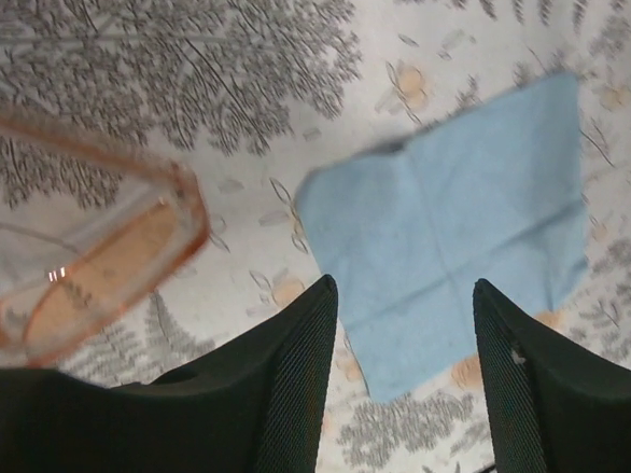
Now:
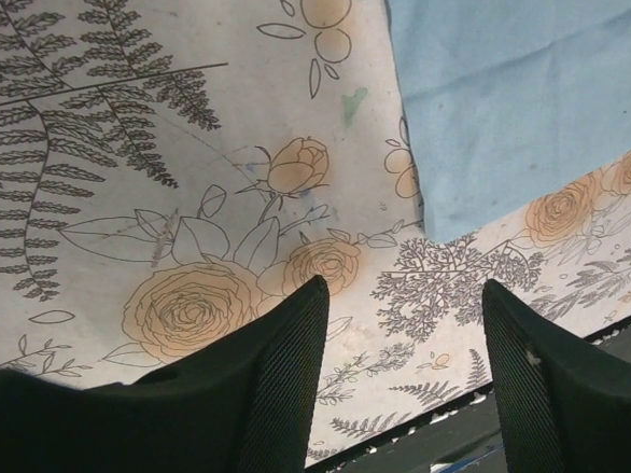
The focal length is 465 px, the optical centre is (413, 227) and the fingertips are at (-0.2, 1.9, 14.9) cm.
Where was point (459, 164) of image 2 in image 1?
[391, 355]
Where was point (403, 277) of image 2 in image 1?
[359, 428]
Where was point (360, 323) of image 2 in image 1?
[329, 462]
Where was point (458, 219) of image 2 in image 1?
[396, 385]
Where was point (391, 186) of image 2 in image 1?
[342, 376]
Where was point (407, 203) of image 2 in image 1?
[355, 384]
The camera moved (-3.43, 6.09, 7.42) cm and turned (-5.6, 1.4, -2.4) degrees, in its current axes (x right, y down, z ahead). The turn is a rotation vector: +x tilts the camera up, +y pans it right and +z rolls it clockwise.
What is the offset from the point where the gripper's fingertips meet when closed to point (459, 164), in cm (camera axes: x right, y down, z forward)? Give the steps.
Match in image 1: (391, 355)
Lens distortion: small
Corrected for the turn = (391, 355) rotated by (5.6, -1.4, 2.4) degrees = (376, 306)
Disparity in y = 306 - 164 = 142 px
Pixels from centre = 306 - 227 = 79 px
Depth = (focal length * move down - pixels from centre * move ahead) / disparity = (465 * 6.09 - 79 * 7.42) / 142 = (2831.85 - 586.18) / 142 = 2245.67 / 142 = 15.8 cm
Right of the camera = (x - centre x) * depth / focal length = (459 - 413) * 15.8 / 465 = 1.6 cm
Down from the camera = (y - centre y) * depth / focal length = (164 - 227) * 15.8 / 465 = -2.1 cm
From the fingertips = (right, down, depth) - fingertips = (1.6, -2.1, 15.8) - (-0.2, 1.9, 14.9) = (1.8, -4.0, 0.9) cm
Between the fingers? no
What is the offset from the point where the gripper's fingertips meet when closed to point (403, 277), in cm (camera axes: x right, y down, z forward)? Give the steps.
Match in image 1: (359, 428)
Lens distortion: small
Corrected for the turn = (359, 428) rotated by (5.6, -1.4, 2.4) degrees = (342, 374)
Disparity in y = 374 - 277 = 97 px
Pixels from centre = 374 - 227 = 147 px
Depth = (focal length * move down - pixels from centre * move ahead) / disparity = (465 * 6.09 - 147 * 7.42) / 97 = (2831.85 - 1090.74) / 97 = 1741.11 / 97 = 17.9 cm
Right of the camera = (x - centre x) * depth / focal length = (403 - 413) * 17.9 / 465 = -0.4 cm
Down from the camera = (y - centre y) * depth / focal length = (277 - 227) * 17.9 / 465 = 1.9 cm
From the fingertips = (right, down, depth) - fingertips = (-0.4, 1.9, 17.9) - (-0.2, 1.9, 14.9) = (-0.2, 0.0, 3.0) cm
Between the fingers? no
